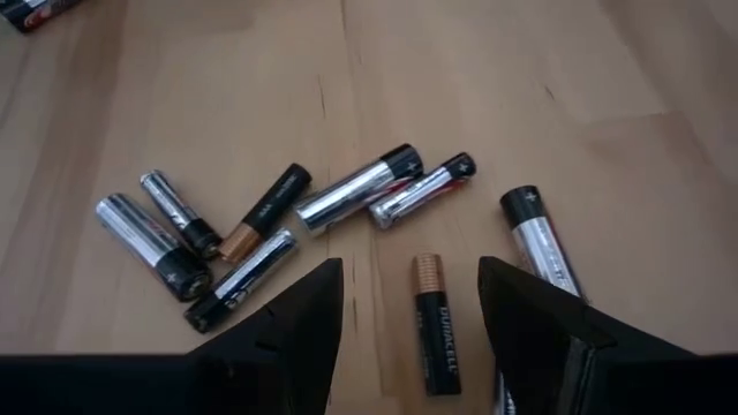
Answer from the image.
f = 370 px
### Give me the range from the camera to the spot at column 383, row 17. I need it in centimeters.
19.1 centimeters

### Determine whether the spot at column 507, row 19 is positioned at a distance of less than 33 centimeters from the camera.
Yes

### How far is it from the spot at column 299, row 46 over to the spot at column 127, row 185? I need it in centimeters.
10.0 centimeters

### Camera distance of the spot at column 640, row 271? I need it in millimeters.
128 millimeters

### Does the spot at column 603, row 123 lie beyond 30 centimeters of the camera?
No

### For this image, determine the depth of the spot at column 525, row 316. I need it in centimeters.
7.8 centimeters

